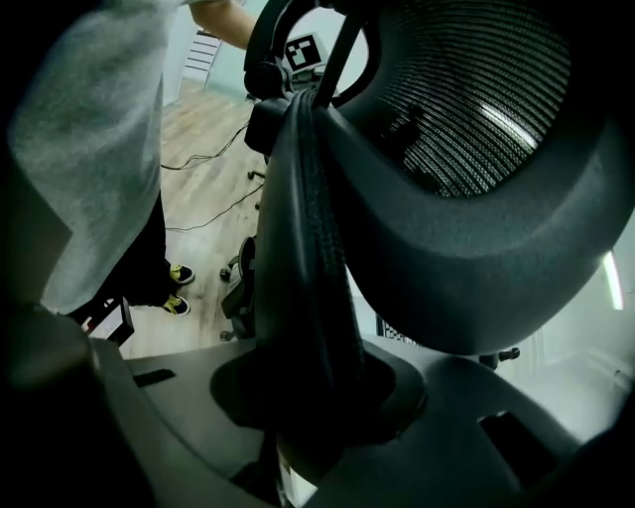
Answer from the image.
The range from the camera to point (199, 166) is 102.7 centimeters.
From the lens, point (240, 188) is about 123.0 centimeters away.
In camera coordinates, point (201, 204) has a depth of 95.9 centimeters.
The distance between the lens and point (248, 196) is 124.9 centimeters.
